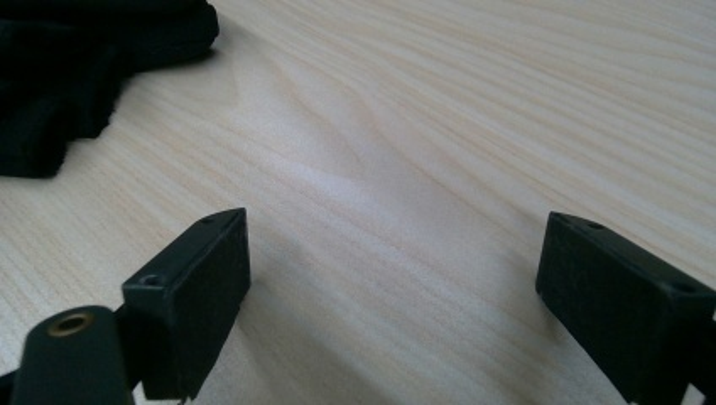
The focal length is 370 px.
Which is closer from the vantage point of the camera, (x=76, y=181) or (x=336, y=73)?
(x=76, y=181)

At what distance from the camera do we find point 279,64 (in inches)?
5.77

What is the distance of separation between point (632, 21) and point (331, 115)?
0.462ft

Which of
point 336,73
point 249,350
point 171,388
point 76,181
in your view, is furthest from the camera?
point 336,73

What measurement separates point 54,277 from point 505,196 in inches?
5.37

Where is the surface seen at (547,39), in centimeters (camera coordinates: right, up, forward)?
(8.1, 6.9, 15.4)

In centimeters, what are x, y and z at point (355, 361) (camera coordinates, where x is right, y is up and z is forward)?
(0.0, -4.1, 9.3)

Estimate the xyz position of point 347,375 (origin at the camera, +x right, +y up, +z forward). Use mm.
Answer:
(-3, -44, 92)

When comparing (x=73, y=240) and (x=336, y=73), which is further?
(x=336, y=73)

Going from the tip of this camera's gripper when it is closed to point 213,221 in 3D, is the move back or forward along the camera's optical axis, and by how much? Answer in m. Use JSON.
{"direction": "back", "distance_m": 0.034}

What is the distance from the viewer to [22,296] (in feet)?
0.332

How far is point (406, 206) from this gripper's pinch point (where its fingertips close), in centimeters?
0.9

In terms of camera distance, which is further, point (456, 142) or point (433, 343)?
point (456, 142)

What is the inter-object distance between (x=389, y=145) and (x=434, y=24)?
0.070 m

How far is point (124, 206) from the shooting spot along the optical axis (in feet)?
0.378

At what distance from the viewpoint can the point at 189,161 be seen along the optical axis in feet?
0.406

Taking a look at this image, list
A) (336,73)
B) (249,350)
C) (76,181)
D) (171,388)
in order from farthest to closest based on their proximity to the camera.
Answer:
(336,73), (76,181), (249,350), (171,388)

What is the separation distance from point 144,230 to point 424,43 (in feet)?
0.416

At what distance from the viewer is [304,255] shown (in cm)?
10.7

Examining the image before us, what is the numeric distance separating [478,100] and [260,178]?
84 millimetres

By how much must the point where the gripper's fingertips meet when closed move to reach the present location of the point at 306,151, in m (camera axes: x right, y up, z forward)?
(-0.026, 0.024, 0.013)

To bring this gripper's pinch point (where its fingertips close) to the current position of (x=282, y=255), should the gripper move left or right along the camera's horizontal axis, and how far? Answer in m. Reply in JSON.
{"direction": "left", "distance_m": 0.031}

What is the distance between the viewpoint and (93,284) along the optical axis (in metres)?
0.103

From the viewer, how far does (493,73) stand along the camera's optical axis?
14.4 centimetres

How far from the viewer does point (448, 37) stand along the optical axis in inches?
6.09

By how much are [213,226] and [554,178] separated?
0.346 feet

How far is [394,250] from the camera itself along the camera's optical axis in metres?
0.108
